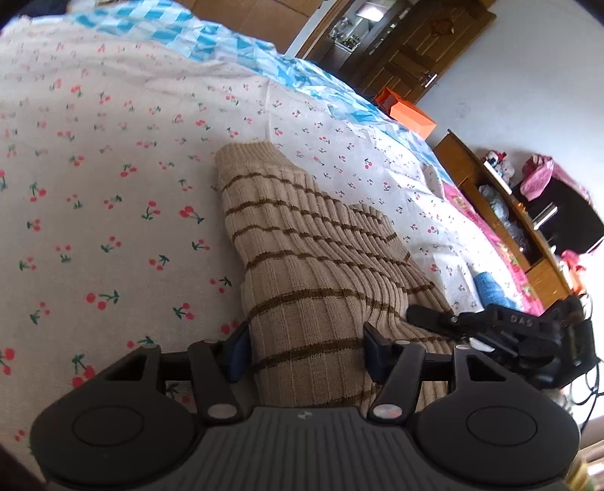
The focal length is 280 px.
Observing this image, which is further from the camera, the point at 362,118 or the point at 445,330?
the point at 362,118

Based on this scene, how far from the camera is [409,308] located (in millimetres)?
209

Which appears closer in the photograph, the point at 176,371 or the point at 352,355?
the point at 176,371

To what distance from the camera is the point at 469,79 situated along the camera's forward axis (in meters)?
1.709

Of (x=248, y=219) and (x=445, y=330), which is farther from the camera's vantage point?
(x=445, y=330)

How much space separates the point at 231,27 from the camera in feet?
4.761

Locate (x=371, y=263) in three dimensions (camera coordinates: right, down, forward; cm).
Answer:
(4.8, 0.0, 19.8)

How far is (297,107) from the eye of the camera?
390mm

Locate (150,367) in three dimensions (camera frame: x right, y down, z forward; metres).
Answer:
(-0.049, 0.033, 0.075)

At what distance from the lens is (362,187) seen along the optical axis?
383 mm

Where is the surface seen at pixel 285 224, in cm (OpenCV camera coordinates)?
(-1.2, -2.4, 17.5)

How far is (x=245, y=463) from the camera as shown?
0.044m

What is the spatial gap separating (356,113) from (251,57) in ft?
0.974

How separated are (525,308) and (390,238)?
525 mm

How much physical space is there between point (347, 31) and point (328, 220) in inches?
243.14

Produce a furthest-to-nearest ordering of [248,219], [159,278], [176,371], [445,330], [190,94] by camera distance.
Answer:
[190,94] > [445,330] > [248,219] > [159,278] > [176,371]

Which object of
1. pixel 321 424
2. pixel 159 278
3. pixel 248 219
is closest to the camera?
pixel 321 424

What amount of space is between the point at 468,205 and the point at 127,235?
0.993 metres

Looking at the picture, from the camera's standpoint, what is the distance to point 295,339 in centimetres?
12.1

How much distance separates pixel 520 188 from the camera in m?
1.316

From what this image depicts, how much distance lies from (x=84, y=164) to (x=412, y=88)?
278.7 centimetres

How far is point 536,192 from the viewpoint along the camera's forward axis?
1217 mm

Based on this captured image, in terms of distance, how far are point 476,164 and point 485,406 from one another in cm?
170.6
